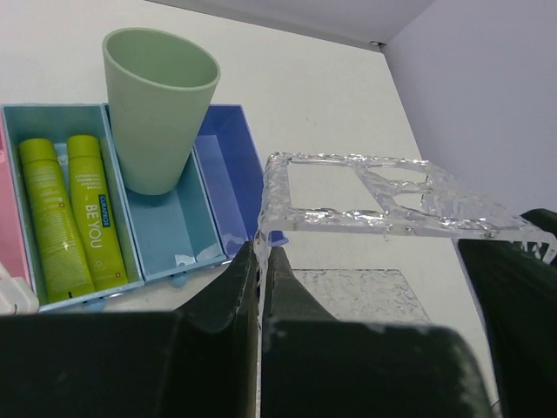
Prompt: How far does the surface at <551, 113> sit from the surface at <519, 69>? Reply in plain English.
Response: The distance is about 9.2 cm.

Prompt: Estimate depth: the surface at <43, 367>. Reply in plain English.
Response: Close to 3.0 cm.

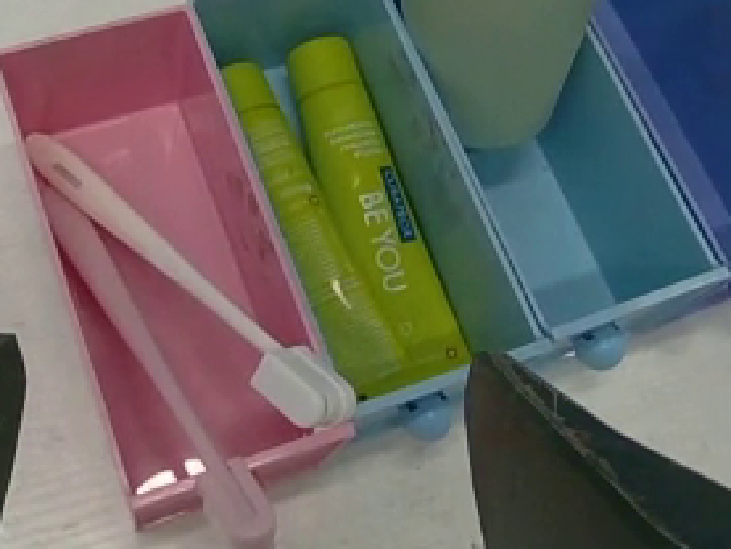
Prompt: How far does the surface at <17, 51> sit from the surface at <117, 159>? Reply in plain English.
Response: The distance is about 7.5 cm.

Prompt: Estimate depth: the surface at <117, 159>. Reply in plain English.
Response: Close to 41.5 cm.

